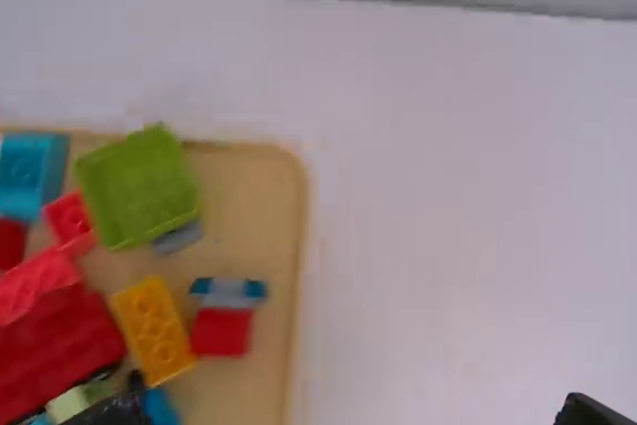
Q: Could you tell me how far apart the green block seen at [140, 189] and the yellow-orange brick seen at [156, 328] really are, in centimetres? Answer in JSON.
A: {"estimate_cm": 9.3}
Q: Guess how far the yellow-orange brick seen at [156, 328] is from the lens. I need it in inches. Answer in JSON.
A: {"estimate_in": 10.7}
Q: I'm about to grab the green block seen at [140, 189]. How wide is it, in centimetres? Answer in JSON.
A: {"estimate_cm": 6.5}
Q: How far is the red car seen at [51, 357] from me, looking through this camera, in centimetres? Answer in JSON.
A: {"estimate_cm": 26.2}
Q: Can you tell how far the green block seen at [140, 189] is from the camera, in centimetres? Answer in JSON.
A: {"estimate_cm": 28.6}
